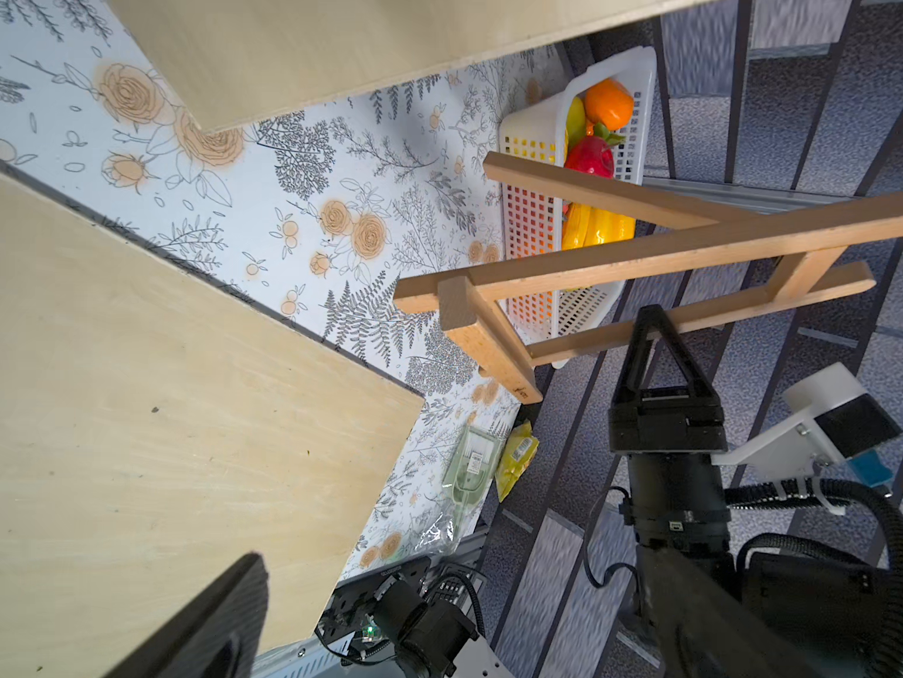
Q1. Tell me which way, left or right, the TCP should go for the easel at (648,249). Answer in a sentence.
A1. The lateral correction needed for the easel at (648,249) is to the right.

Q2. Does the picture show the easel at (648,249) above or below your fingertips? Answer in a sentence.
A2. The easel at (648,249) appears above the fingertips in the picture.

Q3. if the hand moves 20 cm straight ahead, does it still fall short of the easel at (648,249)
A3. No.

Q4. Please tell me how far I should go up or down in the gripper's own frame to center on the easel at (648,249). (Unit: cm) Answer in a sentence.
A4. In the wrist camera image, the vertical offset of the easel at (648,249) from the gripper's pointing line is 4.0 cm up.

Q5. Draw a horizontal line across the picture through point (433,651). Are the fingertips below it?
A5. No.

